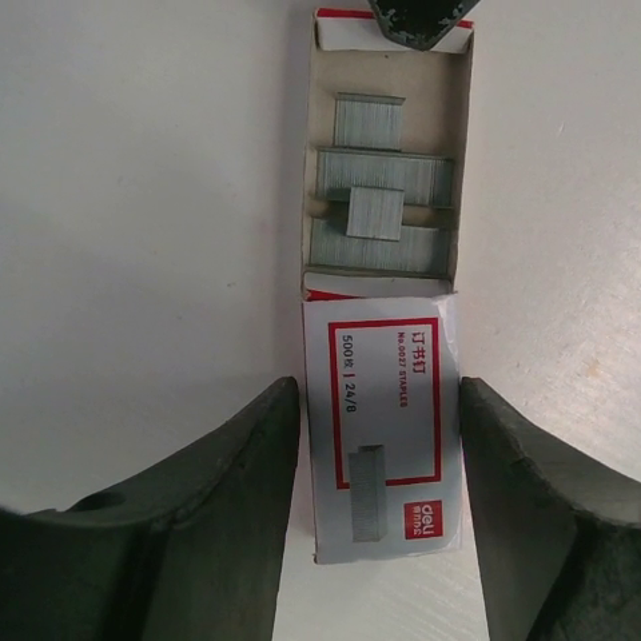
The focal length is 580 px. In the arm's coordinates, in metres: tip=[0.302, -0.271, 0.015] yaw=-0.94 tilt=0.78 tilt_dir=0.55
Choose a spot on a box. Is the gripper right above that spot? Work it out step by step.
Box: pixel (387, 96)
Going straight down, the gripper lands at: (378, 392)
Offset right in the image ≈ 0.003 m
Offset up in the image ≈ 0.075 m
Image right, in the arm's axes = (cos(yaw), sin(yaw)) = (cos(-0.94), sin(-0.94)) = (0.590, -0.808)
Image up, in the arm's axes = (-sin(yaw), cos(yaw)) = (0.808, 0.590)
Move = offset right × image right + offset up × image up = 0.003 × (0.590, -0.808) + 0.075 × (0.808, 0.590) = (0.062, 0.042) m
New position = tip + move = (0.302, -0.271) + (0.062, 0.042) = (0.364, -0.229) m
Length of the move = √(0.062² + 0.042²) = 0.075 m
Lined up (within 0.02 m)? 0.075 ≥ 0.02, so no
